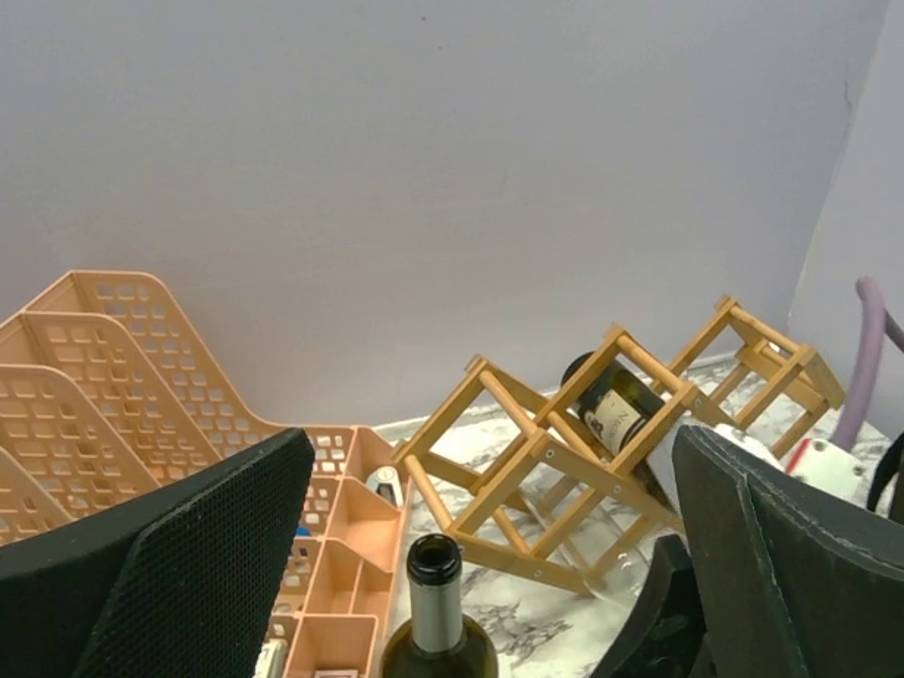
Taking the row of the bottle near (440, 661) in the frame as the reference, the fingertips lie above it.
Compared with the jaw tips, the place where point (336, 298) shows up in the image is higher.
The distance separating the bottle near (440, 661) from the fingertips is 26.3 cm.
